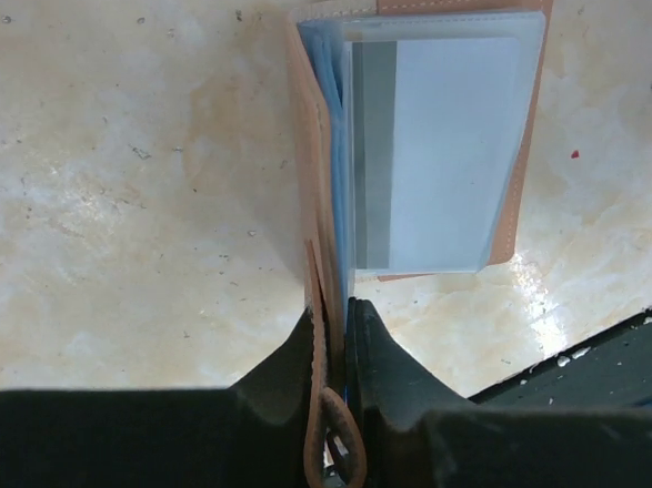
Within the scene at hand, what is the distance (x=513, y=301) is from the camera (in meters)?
0.213

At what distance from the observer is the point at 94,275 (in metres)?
0.178

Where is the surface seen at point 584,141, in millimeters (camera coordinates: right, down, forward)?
(100, -40, 181)

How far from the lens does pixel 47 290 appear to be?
0.583ft

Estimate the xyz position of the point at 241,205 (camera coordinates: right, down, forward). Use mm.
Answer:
(-30, -14, 174)

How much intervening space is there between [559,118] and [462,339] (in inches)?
4.10

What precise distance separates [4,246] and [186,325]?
68 millimetres

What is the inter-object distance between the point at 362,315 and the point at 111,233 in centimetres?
9.8

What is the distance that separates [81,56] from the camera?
14.5 centimetres

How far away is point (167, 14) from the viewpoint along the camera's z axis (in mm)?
143

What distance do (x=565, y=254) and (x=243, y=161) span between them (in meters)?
0.142

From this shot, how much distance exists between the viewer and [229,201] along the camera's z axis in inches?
6.78

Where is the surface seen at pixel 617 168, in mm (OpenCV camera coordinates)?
(118, -31, 189)

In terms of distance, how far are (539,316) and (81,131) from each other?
20.1 centimetres

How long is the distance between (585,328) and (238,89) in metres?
0.194

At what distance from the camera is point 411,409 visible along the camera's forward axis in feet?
0.241

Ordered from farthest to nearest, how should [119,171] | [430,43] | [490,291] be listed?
[490,291] > [119,171] > [430,43]

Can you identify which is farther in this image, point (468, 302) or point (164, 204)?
point (468, 302)

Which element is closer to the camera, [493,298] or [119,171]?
[119,171]

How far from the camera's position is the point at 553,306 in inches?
8.60

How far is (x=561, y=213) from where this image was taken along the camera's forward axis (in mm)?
195

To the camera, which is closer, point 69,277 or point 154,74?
point 154,74

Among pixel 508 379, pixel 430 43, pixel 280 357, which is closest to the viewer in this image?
pixel 280 357
